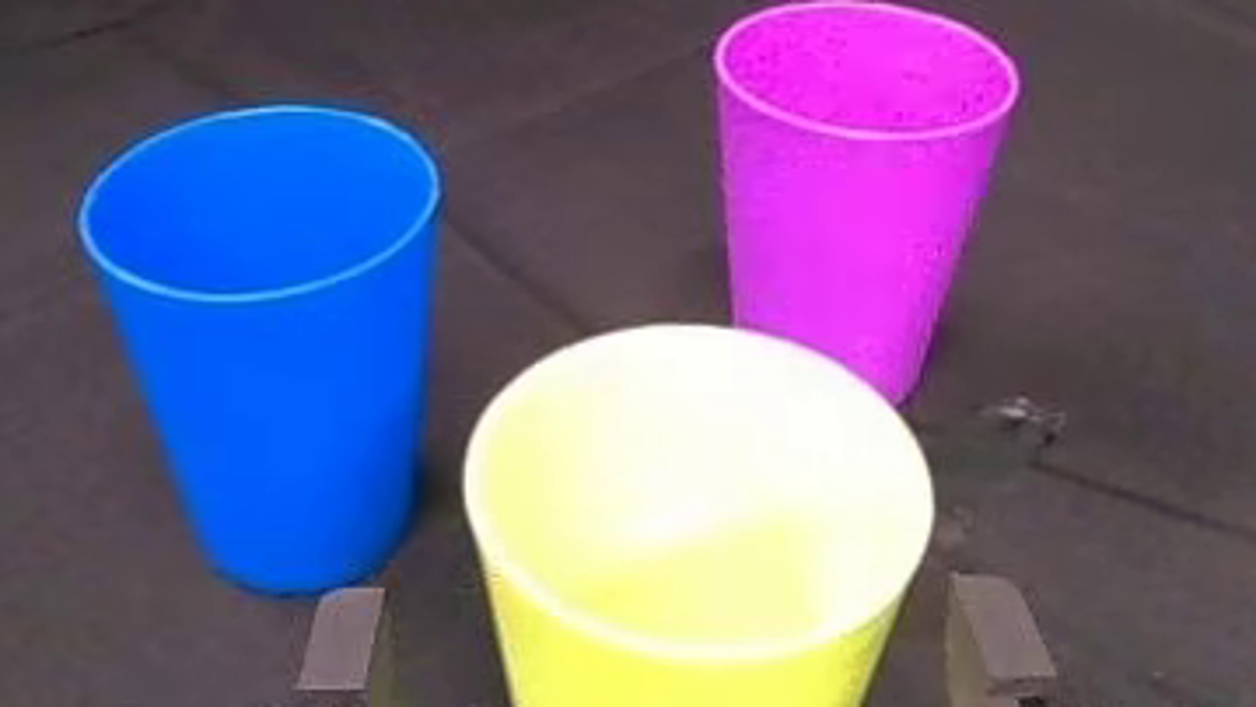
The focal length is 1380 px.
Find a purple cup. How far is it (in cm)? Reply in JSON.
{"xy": [858, 264], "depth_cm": 28.6}
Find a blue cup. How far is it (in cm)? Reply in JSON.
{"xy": [260, 239], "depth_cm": 28.6}
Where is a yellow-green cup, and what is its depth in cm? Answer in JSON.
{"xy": [694, 498], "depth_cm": 22.2}
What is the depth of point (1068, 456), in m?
0.310
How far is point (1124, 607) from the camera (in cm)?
27.4
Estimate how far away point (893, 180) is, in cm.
27.1
